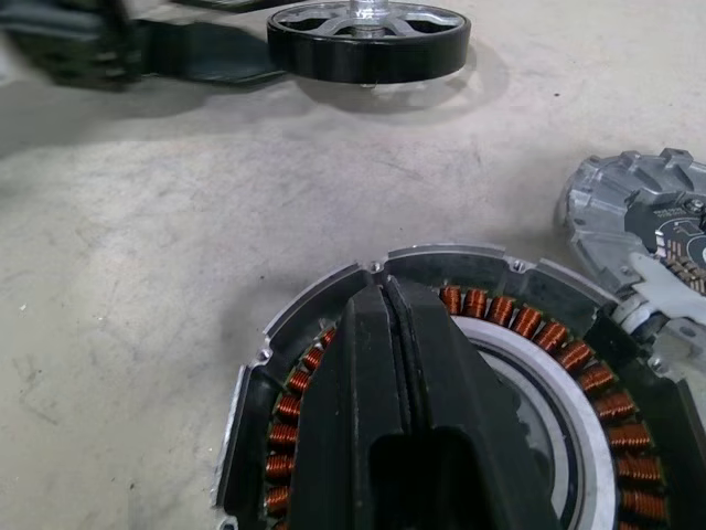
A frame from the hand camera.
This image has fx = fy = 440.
<question>Along the viewing direction, how far away is the spot at [248, 293], in centimeters?</question>
<answer>14.3 cm</answer>
<question>Report the depth value at the spot at [59, 316]. Report lengths in centimeters.</question>
<answer>15.0 cm</answer>
<question>Find the distance between the spot at [300, 133] and the camera. Report lengths in centimeters.</question>
<answer>18.7 cm</answer>
<question>Camera-to-spot at [235, 239] range, in centimeters?</question>
<answer>15.8 cm</answer>
<question>Next, the distance between the spot at [680, 448] and the spot at [235, 239]. Report lengths in centimeters.</question>
<answer>13.5 cm</answer>
<question>How much distance separates the camera from the spot at [680, 448], in centimeters?</question>
<answer>8.1 cm</answer>
